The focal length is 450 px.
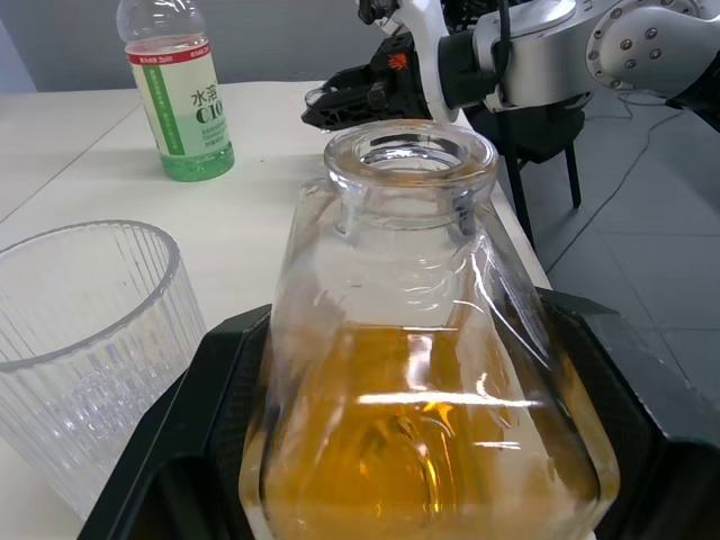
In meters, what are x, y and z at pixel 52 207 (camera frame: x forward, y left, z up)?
(0.353, 0.241, 0.047)

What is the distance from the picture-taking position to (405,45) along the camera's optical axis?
0.290 metres

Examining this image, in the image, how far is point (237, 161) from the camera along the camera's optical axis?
0.410 meters

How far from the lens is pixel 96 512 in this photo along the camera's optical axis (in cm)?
5.8

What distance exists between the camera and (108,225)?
0.513 ft

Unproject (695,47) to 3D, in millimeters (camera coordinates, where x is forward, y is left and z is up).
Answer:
(247, -192, 123)

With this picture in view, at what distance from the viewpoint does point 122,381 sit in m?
0.119

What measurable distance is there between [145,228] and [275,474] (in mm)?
118

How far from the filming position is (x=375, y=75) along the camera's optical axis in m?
0.311

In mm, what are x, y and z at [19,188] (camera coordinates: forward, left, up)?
(380, 287, 67)

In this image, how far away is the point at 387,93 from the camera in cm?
30.4

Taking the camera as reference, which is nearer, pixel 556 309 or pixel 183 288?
pixel 556 309

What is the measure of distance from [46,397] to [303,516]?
0.086 m

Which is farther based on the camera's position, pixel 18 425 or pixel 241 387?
pixel 18 425

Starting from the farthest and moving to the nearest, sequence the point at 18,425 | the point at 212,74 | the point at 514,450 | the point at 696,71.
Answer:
the point at 212,74
the point at 696,71
the point at 18,425
the point at 514,450

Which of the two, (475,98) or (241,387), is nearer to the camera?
(241,387)

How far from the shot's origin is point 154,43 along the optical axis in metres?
0.324

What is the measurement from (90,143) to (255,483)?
48.9 centimetres

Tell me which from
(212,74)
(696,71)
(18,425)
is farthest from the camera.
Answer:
(212,74)

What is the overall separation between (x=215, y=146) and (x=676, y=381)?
1.221ft

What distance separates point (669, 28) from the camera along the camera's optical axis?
0.798 ft

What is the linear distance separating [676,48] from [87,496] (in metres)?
0.350

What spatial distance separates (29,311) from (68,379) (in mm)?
54
